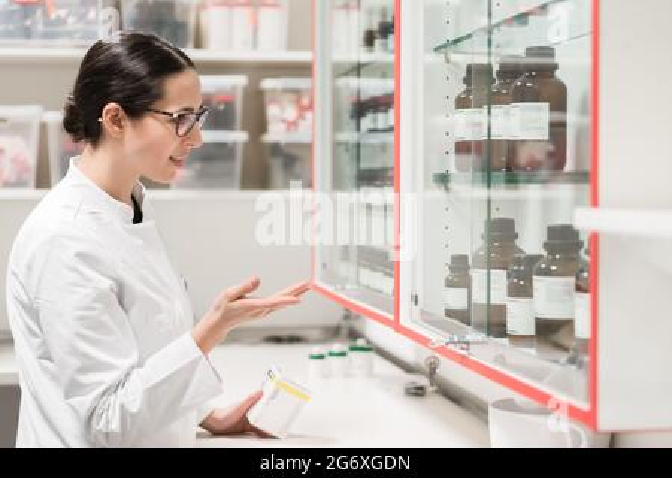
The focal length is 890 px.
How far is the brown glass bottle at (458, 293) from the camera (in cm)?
192.1
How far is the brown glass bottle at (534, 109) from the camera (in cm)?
157.7
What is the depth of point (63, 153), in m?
3.22
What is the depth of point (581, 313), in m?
1.31
